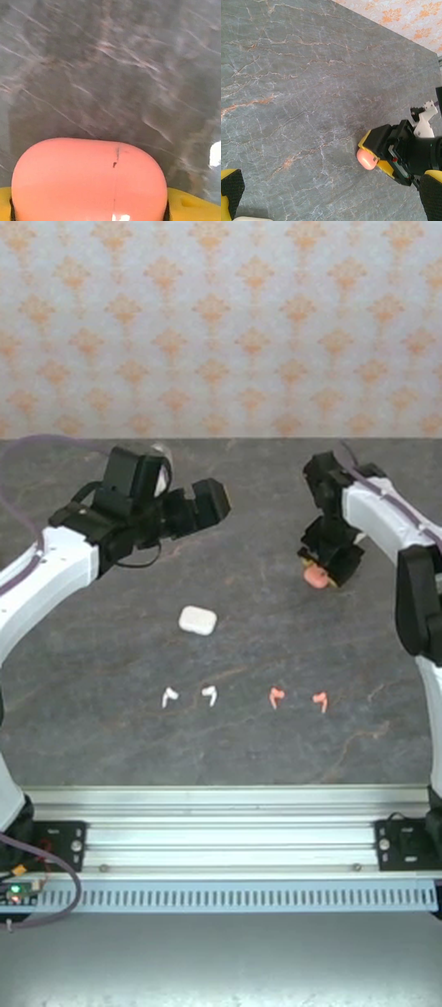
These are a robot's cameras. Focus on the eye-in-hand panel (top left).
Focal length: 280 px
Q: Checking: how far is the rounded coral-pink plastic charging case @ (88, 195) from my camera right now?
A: ~0.074 m
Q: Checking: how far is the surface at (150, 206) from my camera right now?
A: ~0.075 m
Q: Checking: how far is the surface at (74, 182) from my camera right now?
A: ~0.075 m
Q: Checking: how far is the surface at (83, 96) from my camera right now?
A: ~0.082 m
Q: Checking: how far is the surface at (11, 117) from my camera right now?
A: ~0.086 m
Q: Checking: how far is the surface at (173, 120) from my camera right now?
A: ~0.084 m
